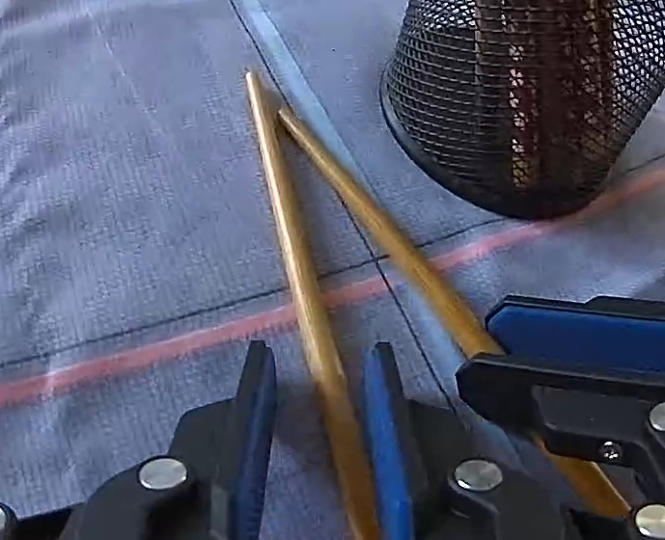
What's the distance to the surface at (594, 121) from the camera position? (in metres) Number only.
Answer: 0.136
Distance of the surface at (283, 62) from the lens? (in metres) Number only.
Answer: 0.179
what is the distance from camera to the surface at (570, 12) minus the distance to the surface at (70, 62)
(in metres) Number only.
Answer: -0.052
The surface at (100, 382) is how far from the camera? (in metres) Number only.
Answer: 0.120
